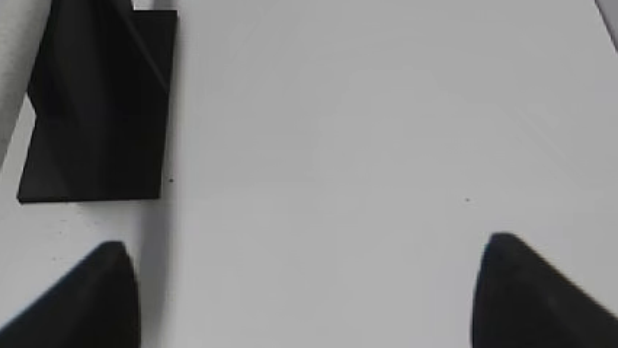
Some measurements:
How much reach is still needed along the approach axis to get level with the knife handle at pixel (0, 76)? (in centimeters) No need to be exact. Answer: 15 cm
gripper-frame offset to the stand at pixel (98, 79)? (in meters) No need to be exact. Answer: left: 0.11 m, down: 0.05 m, forward: 0.27 m
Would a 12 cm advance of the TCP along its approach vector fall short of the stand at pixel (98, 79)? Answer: yes
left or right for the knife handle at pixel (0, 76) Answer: left
